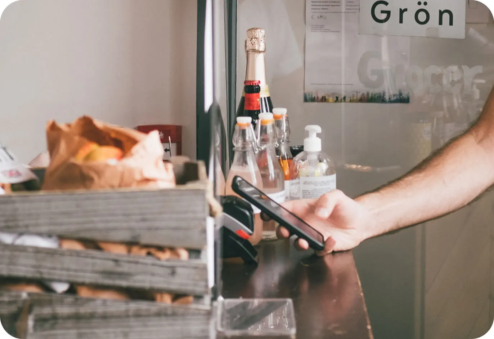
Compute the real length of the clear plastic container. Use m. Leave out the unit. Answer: 0.12
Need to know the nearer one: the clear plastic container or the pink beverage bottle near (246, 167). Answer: clear plastic container
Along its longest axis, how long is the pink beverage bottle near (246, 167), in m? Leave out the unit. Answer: 0.26
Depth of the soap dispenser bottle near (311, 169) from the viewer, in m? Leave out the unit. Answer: 1.45
